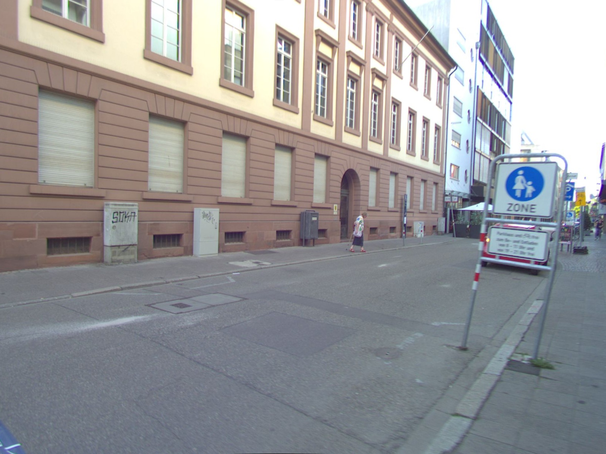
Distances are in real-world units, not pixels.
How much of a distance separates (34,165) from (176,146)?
3.94 meters

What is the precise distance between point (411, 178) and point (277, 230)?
14.9 m

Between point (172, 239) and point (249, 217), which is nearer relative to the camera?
point (172, 239)

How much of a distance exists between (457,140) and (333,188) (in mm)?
21829

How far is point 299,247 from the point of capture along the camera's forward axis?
15.9m

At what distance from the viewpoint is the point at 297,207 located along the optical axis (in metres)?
15.9

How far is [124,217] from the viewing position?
369 inches

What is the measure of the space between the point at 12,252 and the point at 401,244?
16818 millimetres

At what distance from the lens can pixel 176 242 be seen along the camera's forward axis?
11271 mm

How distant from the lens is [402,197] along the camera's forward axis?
25.0 m

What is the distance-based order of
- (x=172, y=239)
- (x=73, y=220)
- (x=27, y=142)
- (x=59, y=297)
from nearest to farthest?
(x=59, y=297), (x=27, y=142), (x=73, y=220), (x=172, y=239)

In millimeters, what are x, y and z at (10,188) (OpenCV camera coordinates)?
(-6231, -799, 7722)

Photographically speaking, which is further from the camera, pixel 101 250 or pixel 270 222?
pixel 270 222

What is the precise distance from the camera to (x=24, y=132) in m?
7.86

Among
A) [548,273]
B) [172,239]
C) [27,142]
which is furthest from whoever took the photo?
[548,273]

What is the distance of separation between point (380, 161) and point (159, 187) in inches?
572

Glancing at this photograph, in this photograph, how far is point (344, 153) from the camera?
18758 mm

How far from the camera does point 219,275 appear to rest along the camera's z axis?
30.8 ft

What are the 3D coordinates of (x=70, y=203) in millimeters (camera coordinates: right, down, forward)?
(-5514, -538, 8676)

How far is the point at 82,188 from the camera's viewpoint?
9.10 meters

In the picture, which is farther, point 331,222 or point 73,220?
point 331,222

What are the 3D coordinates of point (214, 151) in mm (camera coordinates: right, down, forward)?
(-2864, -2386, 12123)

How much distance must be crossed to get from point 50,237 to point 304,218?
31.3 ft
